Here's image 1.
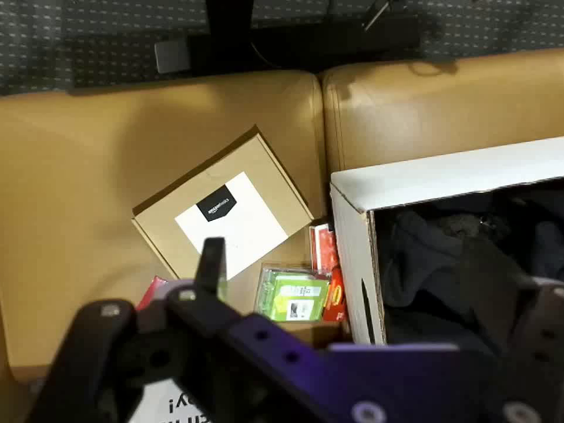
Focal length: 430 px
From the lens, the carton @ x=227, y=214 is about 0.659 m away.
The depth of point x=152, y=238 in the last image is 0.632 m.
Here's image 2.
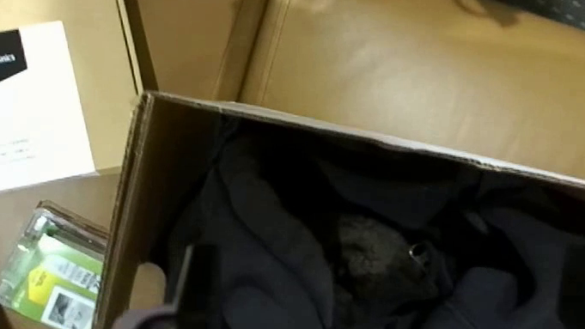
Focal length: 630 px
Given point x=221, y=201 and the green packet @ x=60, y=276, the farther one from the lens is the green packet @ x=60, y=276.
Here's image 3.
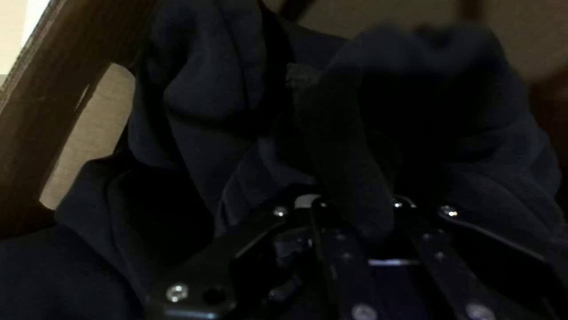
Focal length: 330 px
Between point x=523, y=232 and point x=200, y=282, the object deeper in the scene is point x=523, y=232.
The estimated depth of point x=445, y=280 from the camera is 0.081 m.
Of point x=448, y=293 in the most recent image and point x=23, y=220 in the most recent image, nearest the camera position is point x=448, y=293 in the most recent image.
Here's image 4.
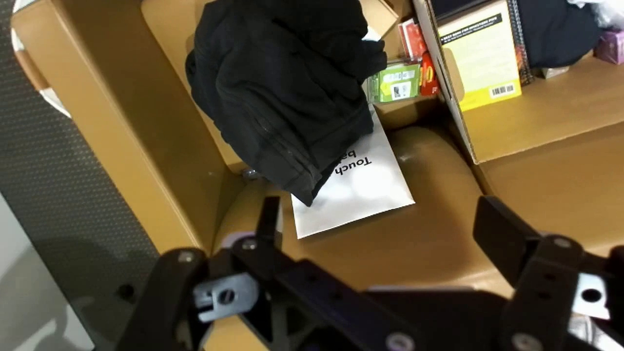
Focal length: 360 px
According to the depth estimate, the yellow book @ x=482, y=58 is 0.723 m from the camera.
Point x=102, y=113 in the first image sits 0.654 m from the camera.
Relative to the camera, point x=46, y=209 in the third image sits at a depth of 0.211 m.
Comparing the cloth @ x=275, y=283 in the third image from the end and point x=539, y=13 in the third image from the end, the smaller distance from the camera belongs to the cloth @ x=275, y=283 in the third image from the end.
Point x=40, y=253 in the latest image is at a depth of 1.614 m.
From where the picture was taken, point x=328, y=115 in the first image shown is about 0.738 m away.
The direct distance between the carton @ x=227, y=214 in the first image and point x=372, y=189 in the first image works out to 0.224 m.
